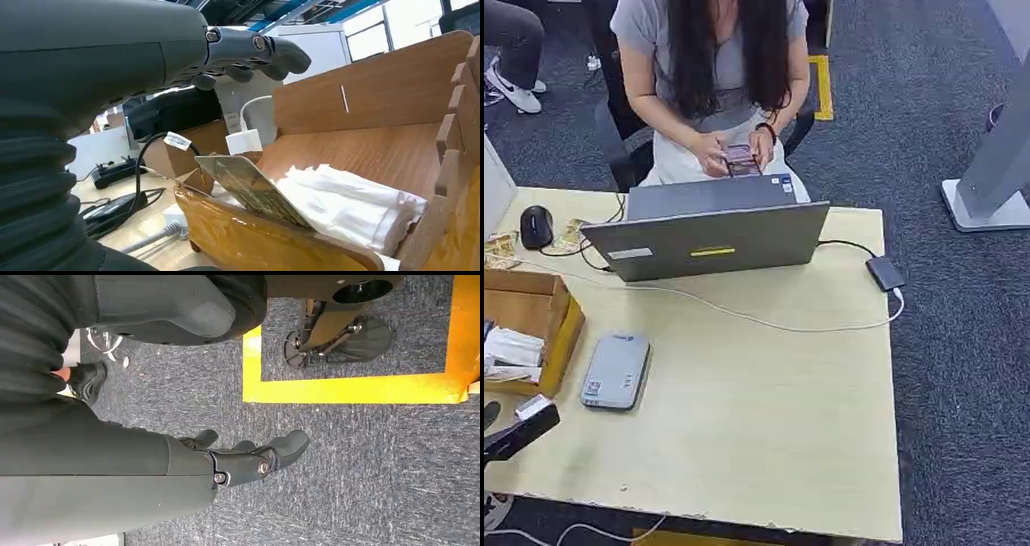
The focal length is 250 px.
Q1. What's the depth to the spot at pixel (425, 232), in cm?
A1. The camera is 7.8 cm from the spot at pixel (425, 232).

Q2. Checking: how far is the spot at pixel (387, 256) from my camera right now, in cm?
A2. 11.8 cm.

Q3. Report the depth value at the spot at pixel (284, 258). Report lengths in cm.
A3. I'd say 12.3 cm.

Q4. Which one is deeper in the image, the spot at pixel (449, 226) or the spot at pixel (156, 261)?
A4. The spot at pixel (156, 261) is further.

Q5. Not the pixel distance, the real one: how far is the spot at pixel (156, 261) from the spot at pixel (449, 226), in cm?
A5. That's roughly 25.2 cm.

